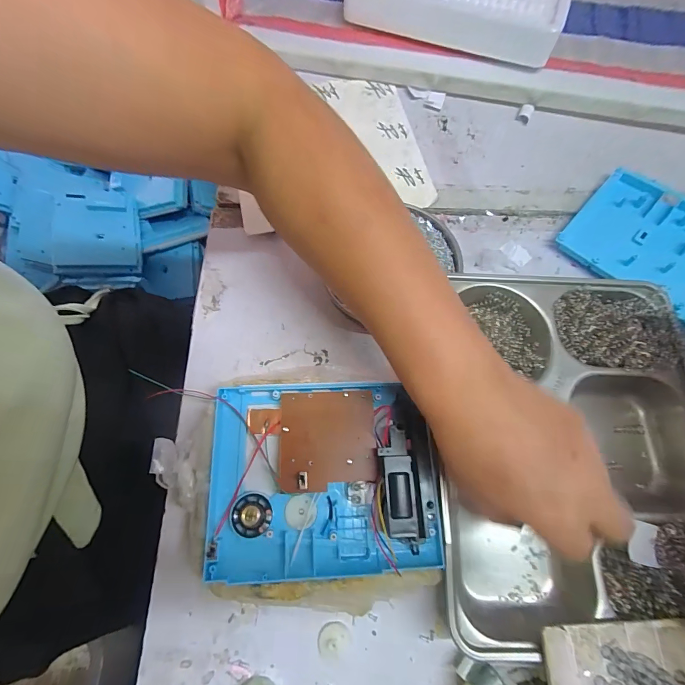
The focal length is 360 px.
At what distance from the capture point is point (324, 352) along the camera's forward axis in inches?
13.49

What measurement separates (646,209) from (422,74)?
296mm

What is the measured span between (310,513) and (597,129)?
525 mm

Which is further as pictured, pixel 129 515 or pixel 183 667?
pixel 129 515

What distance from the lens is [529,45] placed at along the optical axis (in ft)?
1.342

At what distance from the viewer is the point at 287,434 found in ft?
0.916

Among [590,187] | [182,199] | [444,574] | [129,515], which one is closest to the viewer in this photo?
[444,574]

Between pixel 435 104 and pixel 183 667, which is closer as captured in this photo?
pixel 183 667

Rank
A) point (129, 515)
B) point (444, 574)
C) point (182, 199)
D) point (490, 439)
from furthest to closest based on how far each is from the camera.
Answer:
point (182, 199) → point (129, 515) → point (444, 574) → point (490, 439)

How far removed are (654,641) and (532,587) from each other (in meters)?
0.071

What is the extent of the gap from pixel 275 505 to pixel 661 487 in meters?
0.312

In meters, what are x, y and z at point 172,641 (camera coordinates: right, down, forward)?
(-0.122, 0.216, 0.262)

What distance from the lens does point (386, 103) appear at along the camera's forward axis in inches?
17.67

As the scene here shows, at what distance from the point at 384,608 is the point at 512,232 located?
0.373 metres

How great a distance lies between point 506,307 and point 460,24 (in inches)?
13.48

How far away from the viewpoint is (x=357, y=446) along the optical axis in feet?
0.909

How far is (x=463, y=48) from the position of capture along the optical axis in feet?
1.407

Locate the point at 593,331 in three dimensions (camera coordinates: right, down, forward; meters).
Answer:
(0.219, -0.009, 0.318)

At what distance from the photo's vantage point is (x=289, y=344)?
344 millimetres

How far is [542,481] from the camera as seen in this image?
0.608 feet

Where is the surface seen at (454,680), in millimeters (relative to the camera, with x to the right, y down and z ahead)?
(80, 242, 261)

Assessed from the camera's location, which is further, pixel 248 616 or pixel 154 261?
pixel 154 261

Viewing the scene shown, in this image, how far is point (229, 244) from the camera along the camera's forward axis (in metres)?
0.378
